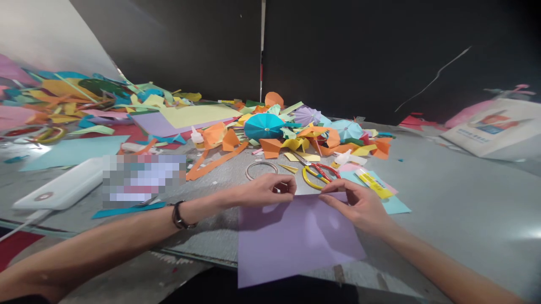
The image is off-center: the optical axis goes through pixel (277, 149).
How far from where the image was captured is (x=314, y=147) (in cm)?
49.2

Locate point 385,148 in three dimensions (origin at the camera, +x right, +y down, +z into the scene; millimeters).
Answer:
(419, -7, 530)

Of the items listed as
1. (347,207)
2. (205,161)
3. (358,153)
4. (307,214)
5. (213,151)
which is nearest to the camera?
(347,207)

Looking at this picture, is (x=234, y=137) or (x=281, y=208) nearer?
(x=281, y=208)

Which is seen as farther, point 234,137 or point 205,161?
point 234,137

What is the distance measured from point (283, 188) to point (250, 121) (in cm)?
28.8

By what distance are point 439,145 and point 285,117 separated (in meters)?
0.76

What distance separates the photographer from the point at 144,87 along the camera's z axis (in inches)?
27.04

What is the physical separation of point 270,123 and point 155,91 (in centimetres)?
66.7

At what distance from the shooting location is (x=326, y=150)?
464mm

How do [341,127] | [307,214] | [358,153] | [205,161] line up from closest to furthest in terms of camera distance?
[307,214] < [205,161] < [358,153] < [341,127]

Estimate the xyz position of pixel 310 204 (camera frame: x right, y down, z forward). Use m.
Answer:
(0.066, 0.144, 0.272)

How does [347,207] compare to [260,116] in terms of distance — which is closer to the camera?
[347,207]

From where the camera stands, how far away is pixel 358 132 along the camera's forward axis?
0.54m

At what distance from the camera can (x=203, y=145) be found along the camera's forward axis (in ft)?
1.35

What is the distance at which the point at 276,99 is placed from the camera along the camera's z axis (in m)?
0.71

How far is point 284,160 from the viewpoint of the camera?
16.59 inches

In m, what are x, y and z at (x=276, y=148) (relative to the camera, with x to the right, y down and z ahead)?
(-0.004, -0.009, 0.436)

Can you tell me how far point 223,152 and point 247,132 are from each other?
0.12 meters

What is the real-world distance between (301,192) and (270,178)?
13.5cm

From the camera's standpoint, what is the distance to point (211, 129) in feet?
1.30

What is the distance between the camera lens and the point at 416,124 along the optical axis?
2.838 ft

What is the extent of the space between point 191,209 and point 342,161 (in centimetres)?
36.3
